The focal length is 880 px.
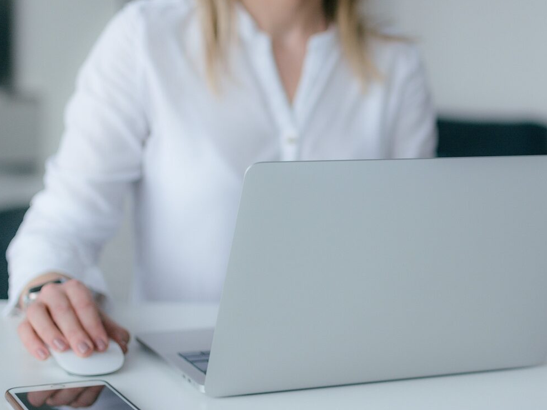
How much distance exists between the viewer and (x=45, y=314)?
3.00ft

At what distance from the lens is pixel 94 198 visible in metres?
1.37

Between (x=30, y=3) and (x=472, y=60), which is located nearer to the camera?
(x=472, y=60)

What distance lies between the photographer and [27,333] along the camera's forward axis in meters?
0.91

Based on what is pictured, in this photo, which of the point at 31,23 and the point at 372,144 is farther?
the point at 31,23

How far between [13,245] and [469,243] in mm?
663

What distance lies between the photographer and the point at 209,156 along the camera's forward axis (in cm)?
145

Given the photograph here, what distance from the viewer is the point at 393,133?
1.63 metres

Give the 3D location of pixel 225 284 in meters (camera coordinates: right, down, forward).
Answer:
(-0.04, 0.06, 0.71)

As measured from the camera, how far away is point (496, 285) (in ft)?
2.69

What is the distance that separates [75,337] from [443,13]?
2600mm

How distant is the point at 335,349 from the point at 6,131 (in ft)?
12.9

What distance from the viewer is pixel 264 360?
76 cm

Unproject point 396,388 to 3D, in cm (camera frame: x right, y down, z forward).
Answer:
(11, 17, 82)

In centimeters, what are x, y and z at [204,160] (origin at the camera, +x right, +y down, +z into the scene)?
(-11, -7, 145)

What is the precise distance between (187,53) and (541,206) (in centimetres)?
82

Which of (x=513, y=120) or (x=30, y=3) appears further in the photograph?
(x=30, y=3)

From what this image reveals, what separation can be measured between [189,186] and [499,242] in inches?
29.5

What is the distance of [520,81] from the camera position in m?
2.96

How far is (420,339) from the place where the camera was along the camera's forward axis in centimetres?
81

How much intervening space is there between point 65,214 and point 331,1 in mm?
624

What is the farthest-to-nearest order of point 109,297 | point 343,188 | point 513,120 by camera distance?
point 513,120 → point 109,297 → point 343,188

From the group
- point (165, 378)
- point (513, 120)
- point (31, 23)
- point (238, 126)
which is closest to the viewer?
point (165, 378)
